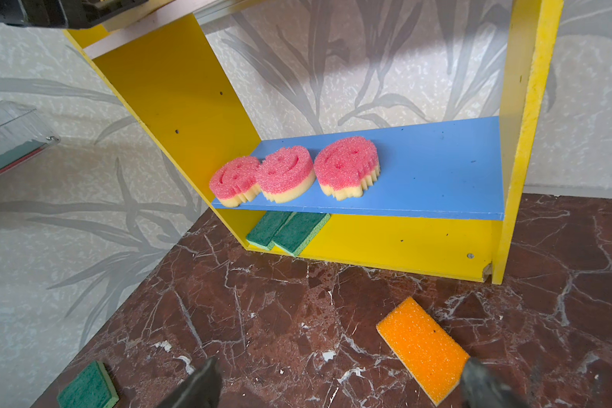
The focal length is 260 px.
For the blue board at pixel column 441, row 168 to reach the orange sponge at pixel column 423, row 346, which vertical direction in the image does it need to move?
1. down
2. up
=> 1
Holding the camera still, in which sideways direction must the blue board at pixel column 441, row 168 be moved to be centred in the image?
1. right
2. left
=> 2
